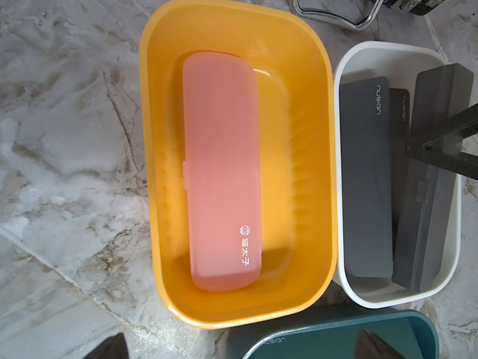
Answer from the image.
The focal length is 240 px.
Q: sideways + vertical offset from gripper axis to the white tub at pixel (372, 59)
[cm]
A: right 13.4, then up 11.0
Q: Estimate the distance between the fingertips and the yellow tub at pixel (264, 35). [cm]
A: 23.5
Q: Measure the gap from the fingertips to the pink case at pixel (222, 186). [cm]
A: 15.5
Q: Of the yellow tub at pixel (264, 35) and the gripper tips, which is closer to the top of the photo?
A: The yellow tub at pixel (264, 35)
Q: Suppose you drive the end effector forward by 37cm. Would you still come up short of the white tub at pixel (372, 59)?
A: Nope
